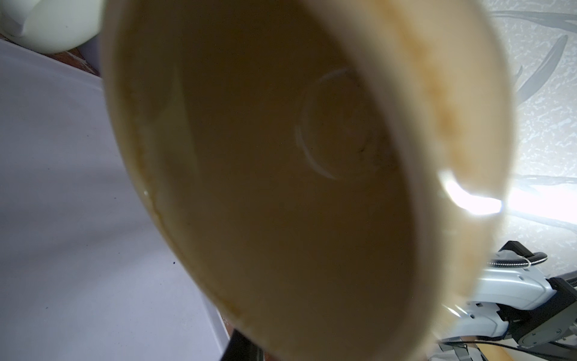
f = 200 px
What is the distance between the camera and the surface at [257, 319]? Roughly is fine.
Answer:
Somewhere near 7cm.
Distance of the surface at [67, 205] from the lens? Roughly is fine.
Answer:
18cm, roughly.
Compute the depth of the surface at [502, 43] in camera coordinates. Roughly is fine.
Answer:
I'd estimate 52cm.
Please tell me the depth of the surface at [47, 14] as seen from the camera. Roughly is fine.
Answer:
It's roughly 18cm from the lens.
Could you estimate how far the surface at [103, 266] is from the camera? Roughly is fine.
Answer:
That's 18cm.
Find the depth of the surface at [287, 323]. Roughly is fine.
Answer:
Estimated at 7cm.
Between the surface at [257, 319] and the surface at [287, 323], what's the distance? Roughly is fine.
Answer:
Best guess: 1cm.
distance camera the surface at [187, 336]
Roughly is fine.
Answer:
The surface at [187, 336] sits about 22cm away.
